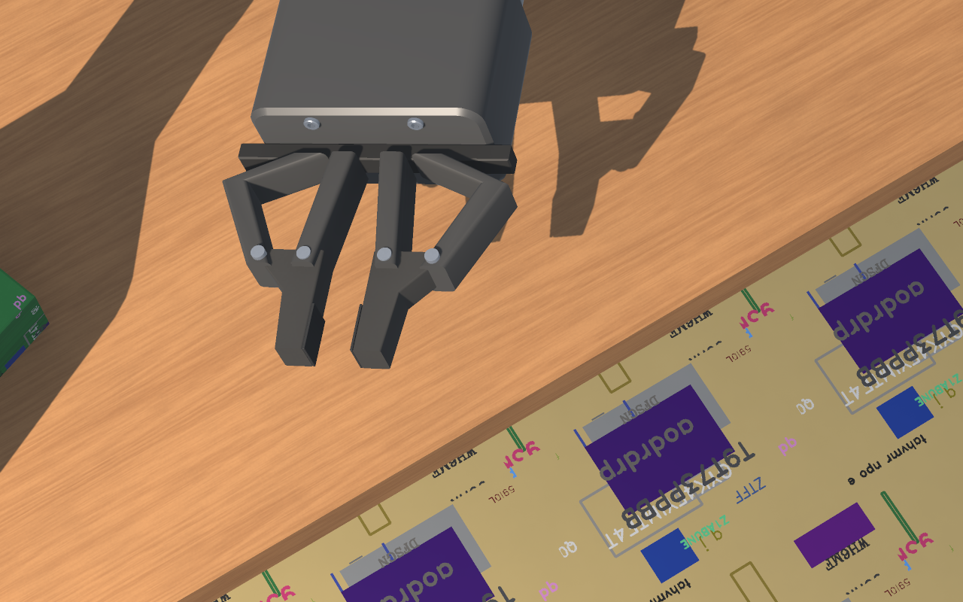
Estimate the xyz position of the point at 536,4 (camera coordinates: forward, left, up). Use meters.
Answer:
(0.852, -0.020, 0.108)

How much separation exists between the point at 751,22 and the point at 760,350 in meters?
0.97

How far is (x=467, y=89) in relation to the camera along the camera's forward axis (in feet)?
2.34

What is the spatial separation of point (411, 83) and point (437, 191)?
112 mm

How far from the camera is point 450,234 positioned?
704 mm

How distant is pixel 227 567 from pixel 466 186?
16.1 centimetres

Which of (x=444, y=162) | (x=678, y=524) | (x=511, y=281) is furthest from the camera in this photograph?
(x=678, y=524)

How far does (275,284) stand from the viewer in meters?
0.72

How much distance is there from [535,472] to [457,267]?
1077mm

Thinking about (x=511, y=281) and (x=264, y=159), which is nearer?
(x=264, y=159)

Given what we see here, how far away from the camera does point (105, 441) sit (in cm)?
79.7

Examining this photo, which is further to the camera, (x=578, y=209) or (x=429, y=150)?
(x=578, y=209)

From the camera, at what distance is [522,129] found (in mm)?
836

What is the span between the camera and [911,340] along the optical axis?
1.81 m

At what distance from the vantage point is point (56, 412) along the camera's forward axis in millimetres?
800

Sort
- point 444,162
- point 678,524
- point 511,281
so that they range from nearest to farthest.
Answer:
point 444,162 < point 511,281 < point 678,524

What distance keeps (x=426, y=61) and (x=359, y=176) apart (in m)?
0.04

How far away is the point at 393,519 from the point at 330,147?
104.6 centimetres

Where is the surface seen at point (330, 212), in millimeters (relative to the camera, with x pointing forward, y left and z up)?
(718, 46, 27)

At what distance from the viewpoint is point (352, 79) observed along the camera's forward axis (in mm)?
725

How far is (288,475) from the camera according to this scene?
793 mm

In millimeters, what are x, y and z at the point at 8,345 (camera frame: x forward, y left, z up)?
(791, 160, -15)
